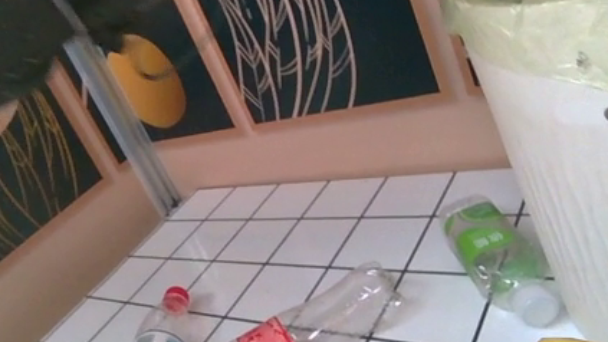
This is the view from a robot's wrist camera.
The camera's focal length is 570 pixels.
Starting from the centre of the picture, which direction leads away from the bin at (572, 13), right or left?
Left.
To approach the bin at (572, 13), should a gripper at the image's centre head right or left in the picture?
Right.
